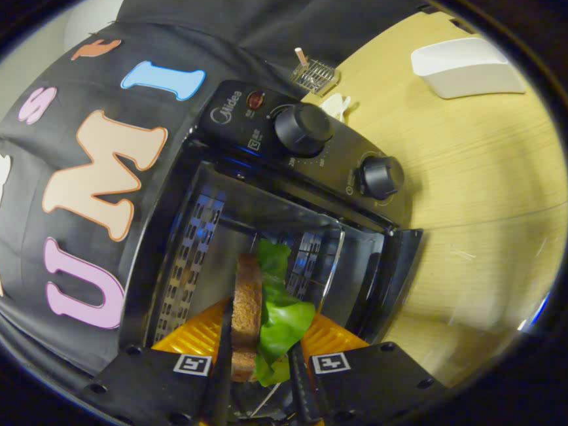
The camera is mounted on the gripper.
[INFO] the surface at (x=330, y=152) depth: 5.2 inches
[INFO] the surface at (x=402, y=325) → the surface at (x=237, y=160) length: 7.8 inches
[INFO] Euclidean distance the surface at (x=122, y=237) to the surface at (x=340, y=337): 22.7 inches
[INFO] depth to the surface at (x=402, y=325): 5.6 inches
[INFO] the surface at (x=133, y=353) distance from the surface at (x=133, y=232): 21.0 inches
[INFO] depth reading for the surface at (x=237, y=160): 4.4 inches
